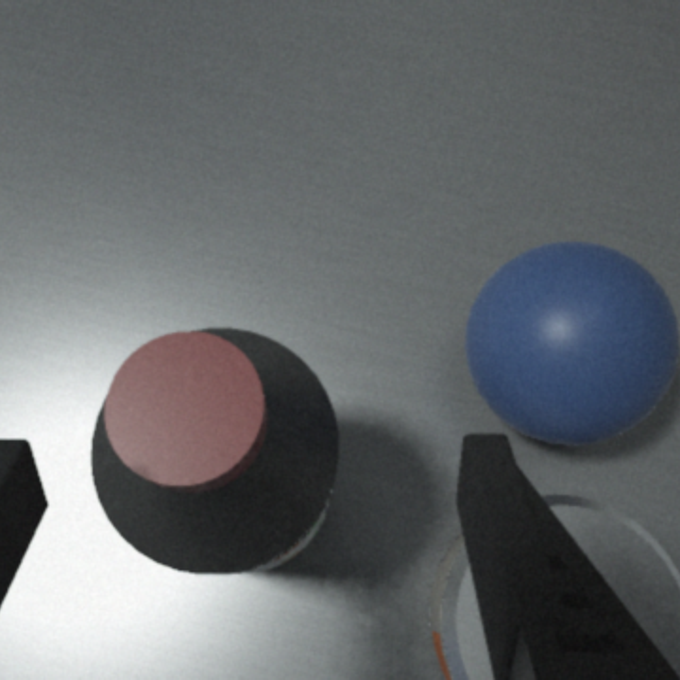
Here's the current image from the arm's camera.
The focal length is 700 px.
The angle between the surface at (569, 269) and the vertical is 61°.
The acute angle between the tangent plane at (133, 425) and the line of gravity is 90°.
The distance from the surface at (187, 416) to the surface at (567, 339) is 13.5 centimeters.
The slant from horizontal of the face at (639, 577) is 0°.
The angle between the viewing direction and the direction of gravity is 18°.
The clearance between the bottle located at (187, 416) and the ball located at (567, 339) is 5.9 centimeters.
